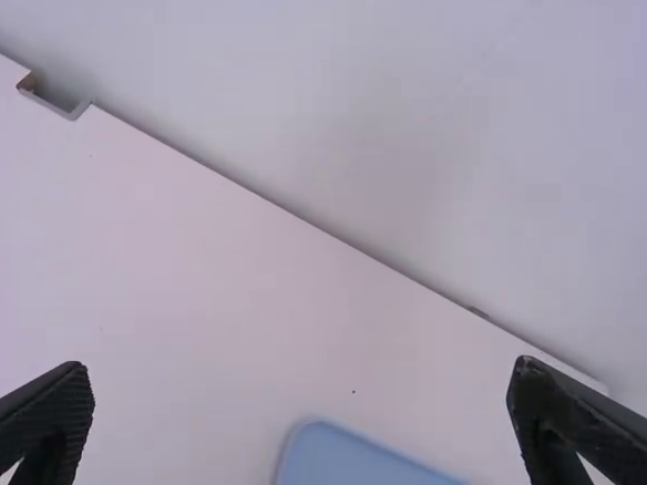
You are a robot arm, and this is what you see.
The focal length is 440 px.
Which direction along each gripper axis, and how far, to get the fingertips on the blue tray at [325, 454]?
1.0 in to the right / 11.4 in down / 7.6 in forward.
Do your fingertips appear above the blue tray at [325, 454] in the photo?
Yes.
